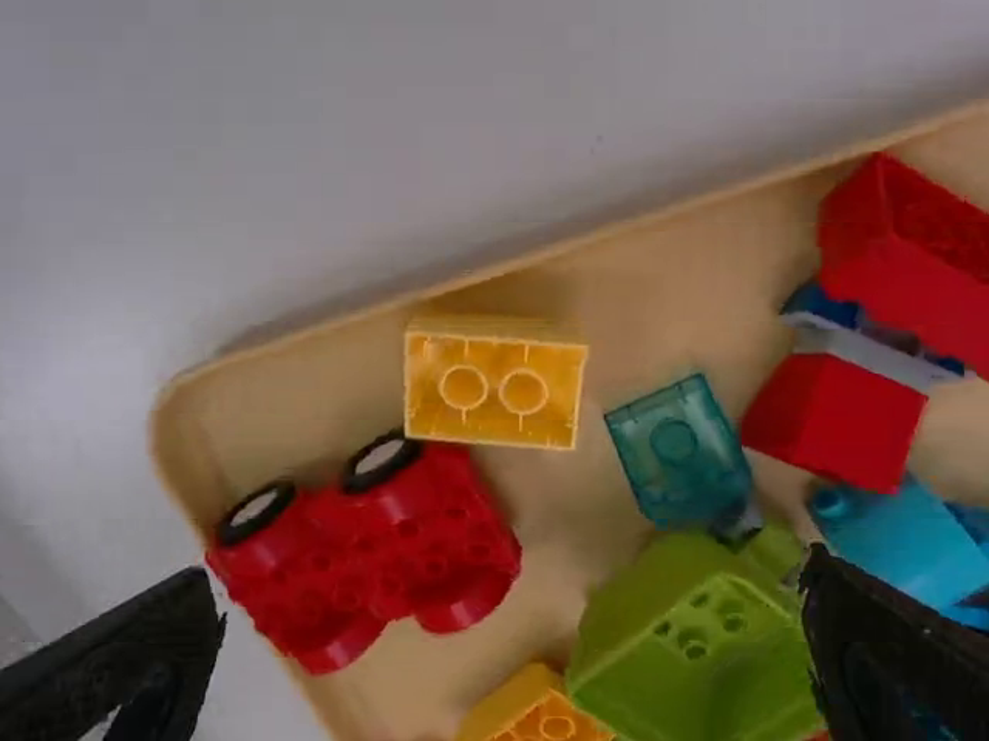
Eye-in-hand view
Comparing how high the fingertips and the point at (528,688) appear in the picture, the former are higher.
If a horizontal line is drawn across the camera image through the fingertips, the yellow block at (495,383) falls above it.
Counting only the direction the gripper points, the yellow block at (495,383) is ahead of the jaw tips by 3.1in.
